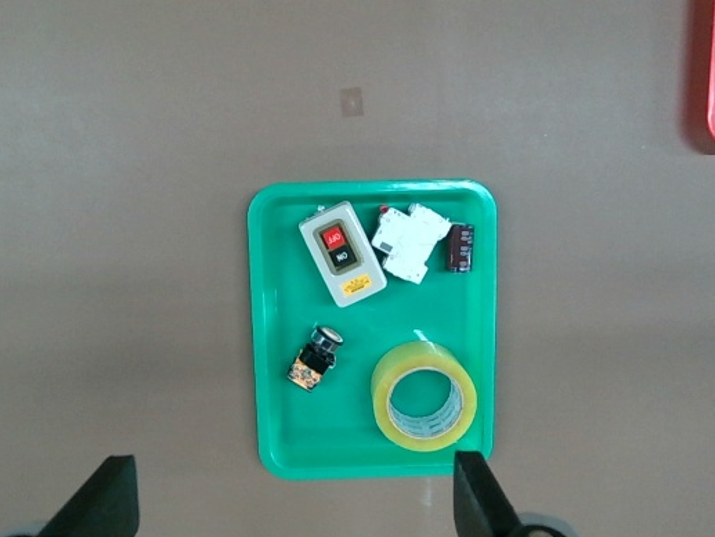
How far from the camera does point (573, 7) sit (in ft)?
1.894

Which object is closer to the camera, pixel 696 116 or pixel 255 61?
pixel 255 61

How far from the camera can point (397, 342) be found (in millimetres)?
619

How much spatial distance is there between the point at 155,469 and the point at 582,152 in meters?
0.612

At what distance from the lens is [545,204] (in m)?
0.607

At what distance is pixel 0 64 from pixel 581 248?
669 mm

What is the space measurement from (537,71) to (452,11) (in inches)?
4.39

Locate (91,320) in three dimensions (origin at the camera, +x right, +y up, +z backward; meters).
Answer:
(-0.303, -0.059, -0.596)

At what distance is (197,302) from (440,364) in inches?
10.94

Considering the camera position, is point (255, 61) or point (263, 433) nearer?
point (255, 61)

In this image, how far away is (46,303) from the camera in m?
0.590

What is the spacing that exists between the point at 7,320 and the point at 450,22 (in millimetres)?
594

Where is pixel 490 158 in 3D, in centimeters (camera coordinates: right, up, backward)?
(14.6, 12.1, -59.6)

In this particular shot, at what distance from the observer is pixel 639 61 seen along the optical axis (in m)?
0.590

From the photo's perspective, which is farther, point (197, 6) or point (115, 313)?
point (115, 313)

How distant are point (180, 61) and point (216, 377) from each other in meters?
0.353

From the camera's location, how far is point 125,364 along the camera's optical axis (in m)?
0.606

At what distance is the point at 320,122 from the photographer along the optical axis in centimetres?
58.0

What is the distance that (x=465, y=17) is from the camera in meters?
0.572

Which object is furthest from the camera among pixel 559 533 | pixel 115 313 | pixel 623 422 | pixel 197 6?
pixel 623 422

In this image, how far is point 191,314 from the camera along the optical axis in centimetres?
60.2

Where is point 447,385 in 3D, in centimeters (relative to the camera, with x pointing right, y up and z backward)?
(10.4, -13.6, -63.0)

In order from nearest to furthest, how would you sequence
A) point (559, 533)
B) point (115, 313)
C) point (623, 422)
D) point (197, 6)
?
point (559, 533) → point (197, 6) → point (115, 313) → point (623, 422)
